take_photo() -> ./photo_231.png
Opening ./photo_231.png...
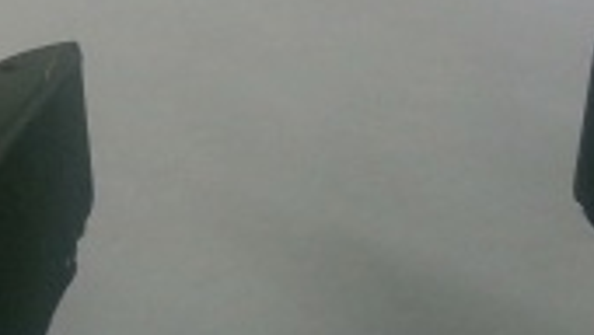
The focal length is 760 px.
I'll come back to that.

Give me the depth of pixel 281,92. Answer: 15.2cm.
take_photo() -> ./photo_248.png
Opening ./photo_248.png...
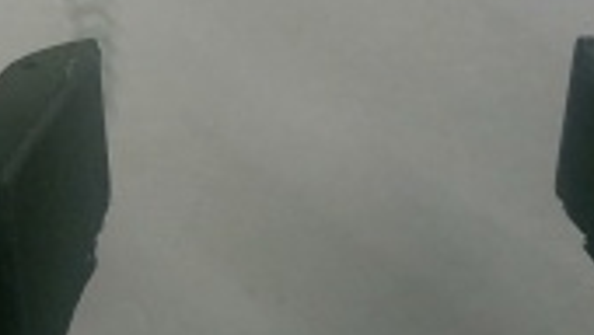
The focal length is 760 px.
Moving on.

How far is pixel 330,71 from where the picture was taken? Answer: 13.9cm.
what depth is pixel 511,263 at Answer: 12.9cm.
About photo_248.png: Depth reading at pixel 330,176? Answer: 13.2cm.
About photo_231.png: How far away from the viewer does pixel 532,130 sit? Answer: 15.3cm.
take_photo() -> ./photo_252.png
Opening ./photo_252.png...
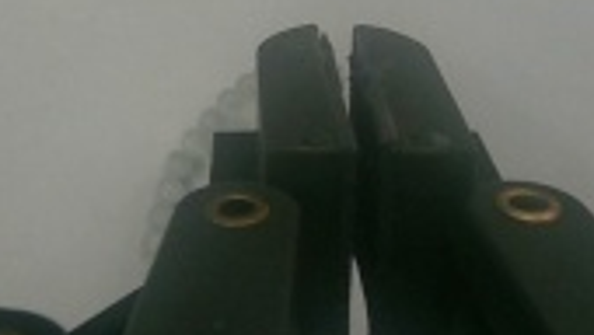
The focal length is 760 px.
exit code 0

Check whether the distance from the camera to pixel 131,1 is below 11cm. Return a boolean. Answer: False
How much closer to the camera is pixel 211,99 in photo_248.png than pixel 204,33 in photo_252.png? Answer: 4.0cm.
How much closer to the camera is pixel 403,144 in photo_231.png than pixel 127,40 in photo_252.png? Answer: 2.7cm.
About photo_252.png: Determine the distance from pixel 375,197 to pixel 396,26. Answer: 10.2cm.
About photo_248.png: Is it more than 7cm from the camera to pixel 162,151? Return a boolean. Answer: True
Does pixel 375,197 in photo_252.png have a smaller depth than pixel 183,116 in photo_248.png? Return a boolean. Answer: True
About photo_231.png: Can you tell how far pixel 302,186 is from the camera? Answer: 14.4cm.
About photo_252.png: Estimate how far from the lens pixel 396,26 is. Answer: 17.5cm.
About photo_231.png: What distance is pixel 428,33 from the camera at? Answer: 16.1cm.
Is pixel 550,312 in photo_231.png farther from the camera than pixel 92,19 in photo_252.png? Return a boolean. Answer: False
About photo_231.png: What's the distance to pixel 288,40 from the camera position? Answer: 15.8cm.
